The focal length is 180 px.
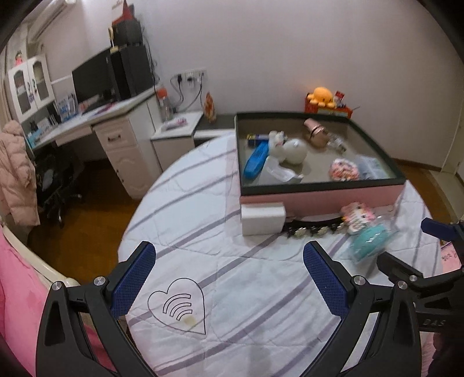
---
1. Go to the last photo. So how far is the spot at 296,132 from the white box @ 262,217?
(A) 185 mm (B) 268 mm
B
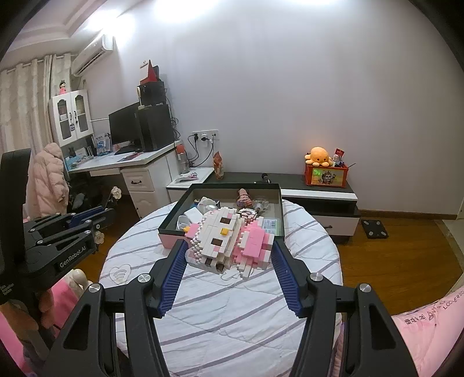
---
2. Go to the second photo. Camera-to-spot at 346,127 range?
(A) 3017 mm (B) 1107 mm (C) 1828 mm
B
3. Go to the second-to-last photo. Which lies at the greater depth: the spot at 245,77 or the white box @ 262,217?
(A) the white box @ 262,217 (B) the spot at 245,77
B
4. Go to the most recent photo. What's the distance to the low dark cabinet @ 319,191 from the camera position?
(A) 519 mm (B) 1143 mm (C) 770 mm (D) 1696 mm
B
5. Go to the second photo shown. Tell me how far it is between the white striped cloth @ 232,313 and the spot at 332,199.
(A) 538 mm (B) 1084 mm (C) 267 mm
B
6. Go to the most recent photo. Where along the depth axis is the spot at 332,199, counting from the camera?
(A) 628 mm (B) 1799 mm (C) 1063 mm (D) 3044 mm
C
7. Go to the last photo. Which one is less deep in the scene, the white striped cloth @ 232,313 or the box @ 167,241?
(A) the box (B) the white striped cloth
B
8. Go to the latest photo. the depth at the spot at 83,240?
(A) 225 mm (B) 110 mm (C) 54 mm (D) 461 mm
B
